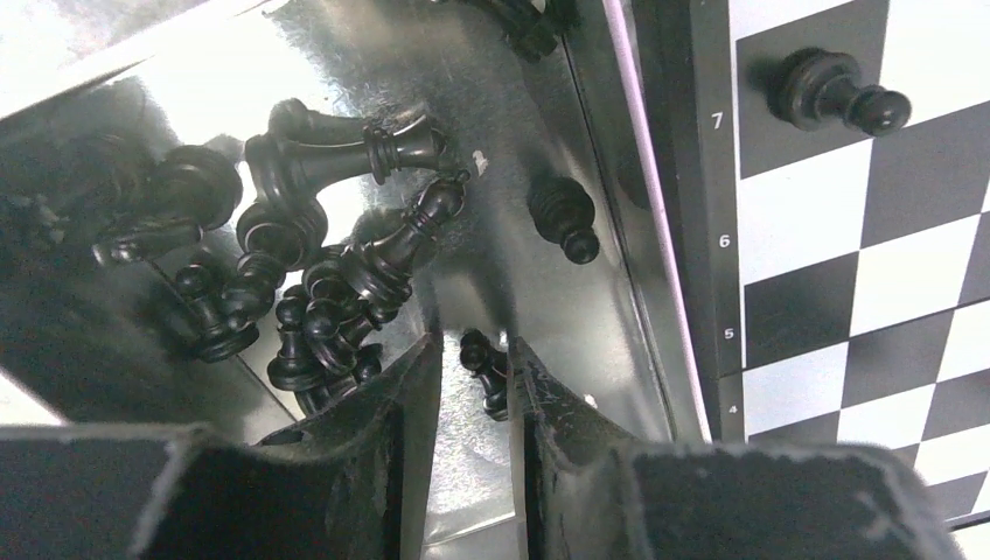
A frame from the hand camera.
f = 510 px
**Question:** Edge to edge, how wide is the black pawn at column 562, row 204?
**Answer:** 0.6 inches

